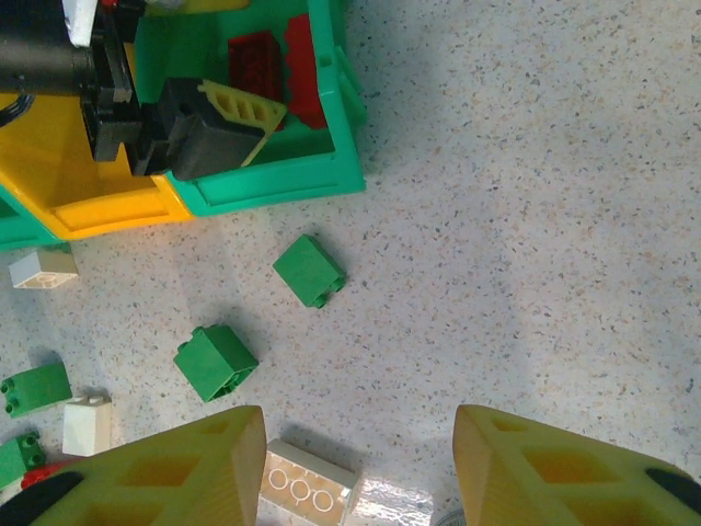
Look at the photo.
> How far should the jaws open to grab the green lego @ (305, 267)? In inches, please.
1.6 inches
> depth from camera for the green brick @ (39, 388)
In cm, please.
Looks like 33.8 centimetres.
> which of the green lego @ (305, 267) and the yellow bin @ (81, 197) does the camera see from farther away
Farther: the yellow bin
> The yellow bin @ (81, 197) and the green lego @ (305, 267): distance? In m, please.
Close to 0.193 metres.
